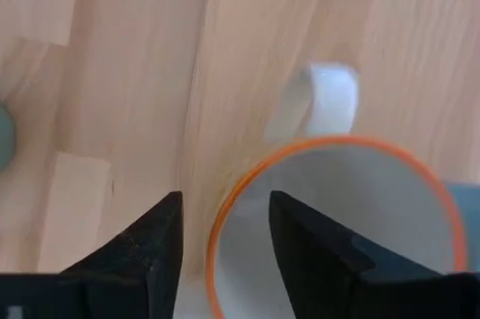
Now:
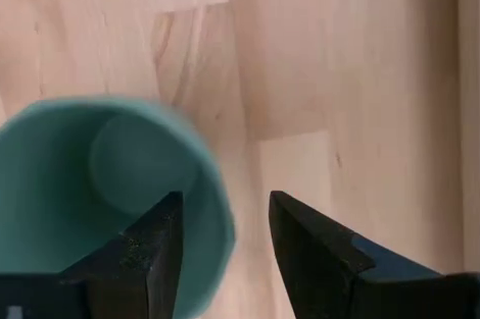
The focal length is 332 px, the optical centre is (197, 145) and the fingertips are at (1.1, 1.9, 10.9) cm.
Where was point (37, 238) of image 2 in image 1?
out of view
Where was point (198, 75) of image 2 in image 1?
[28, 91]
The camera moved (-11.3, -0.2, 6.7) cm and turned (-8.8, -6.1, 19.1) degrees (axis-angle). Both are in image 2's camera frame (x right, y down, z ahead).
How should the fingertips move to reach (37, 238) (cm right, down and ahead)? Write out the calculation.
Same point in image 1: out of view, so can't triangulate
Estimated depth ≈ 13.2 cm
Right of the camera = (x - centre x) * depth / focal length = (37 - 197) * 13.2 / 332 = -6.4 cm
Down from the camera = (y - centre y) * depth / focal length = (238 - 145) * 13.2 / 332 = 3.7 cm
From the fingertips = (right, down, depth) - fingertips = (-6.4, 3.7, 13.2) - (1.1, 1.9, 10.9) = (-7.5, 1.8, 2.3) cm
Between the fingers? no
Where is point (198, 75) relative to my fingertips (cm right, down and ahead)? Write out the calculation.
Same point in image 1: (28, 91)
Lens distortion: small
Corrected for the turn = (28, 91) rotated by (8.8, 6.1, -19.1) degrees = (50, 94)
Disparity in x = 50 - 198 = -148 px
Pixels from centre = 50 - 197 = -147 px
Depth = (focal length * move right - pixels from centre * move ahead) / disparity = (332 * (-11.3) - (-147) * 6.7) / (-148) = (-3751.6 - (-984.9)) / (-148) = -2766.7 / (-148) = 18.7 cm
Right of the camera = (x - centre x) * depth / focal length = (198 - 197) * 18.7 / 332 = 0.1 cm
Down from the camera = (y - centre y) * depth / focal length = (75 - 145) * 18.7 / 332 = -3.9 cm
From the fingertips = (right, down, depth) - fingertips = (0.1, -3.9, 18.7) - (1.1, 1.9, 10.9) = (-1.0, -5.8, 7.8) cm
Between the fingers? no
